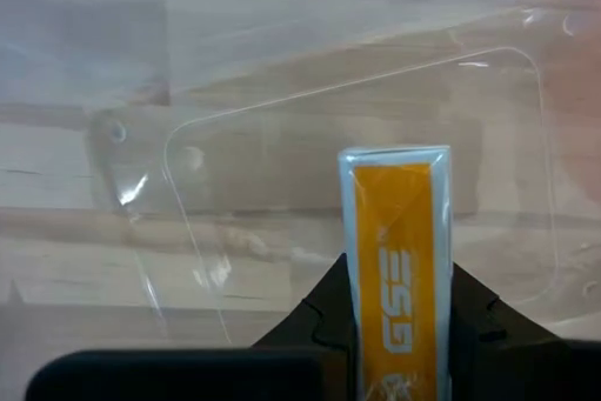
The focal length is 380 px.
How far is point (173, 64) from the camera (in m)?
0.14
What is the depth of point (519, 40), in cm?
14.4
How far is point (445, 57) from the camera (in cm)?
14.5
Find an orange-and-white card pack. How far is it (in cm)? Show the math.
Location: (394, 179)
Endpoints: (350, 279), (451, 276)
Span in pixels = sqrt((451 - 350)^2 + (279 - 276)^2) = 101 px
True span: about 1.9 cm
Distance from the camera = focal length * true span / span in pixels = 380 * 1.9 / 101 = 7.1 cm
